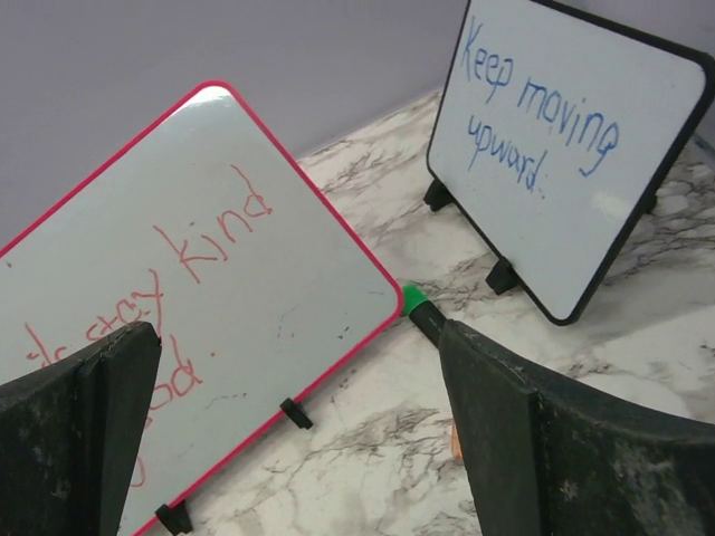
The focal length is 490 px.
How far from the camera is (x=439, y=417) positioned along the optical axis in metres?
0.428

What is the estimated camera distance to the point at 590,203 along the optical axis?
1.209ft

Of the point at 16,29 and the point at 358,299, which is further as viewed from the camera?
the point at 16,29

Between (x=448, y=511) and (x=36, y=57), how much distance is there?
778 millimetres

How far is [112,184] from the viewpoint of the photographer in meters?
0.444

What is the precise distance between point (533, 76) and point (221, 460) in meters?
0.451

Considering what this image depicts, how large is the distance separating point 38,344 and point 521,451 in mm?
483

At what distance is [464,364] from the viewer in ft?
0.427

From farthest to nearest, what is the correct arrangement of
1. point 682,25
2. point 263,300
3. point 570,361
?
1. point 682,25
2. point 263,300
3. point 570,361

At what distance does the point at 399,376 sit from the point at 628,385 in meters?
0.188

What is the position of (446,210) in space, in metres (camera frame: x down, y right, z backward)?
(-0.068, 0.103, -0.582)

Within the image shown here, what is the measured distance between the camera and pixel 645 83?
322mm

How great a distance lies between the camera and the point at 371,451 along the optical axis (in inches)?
17.13

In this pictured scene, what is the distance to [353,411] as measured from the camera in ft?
1.537

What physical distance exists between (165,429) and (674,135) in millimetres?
468

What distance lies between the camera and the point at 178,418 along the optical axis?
1.496 feet

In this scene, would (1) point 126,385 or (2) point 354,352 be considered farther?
(2) point 354,352

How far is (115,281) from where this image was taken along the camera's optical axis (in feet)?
1.464

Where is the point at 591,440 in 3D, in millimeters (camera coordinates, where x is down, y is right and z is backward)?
(26, 34, -74)

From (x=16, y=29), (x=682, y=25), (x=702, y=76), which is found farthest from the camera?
(x=16, y=29)

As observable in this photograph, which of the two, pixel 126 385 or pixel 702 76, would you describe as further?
pixel 702 76

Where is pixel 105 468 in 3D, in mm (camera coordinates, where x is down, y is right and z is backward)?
(46, -57, -105)

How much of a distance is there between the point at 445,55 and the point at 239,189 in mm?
438
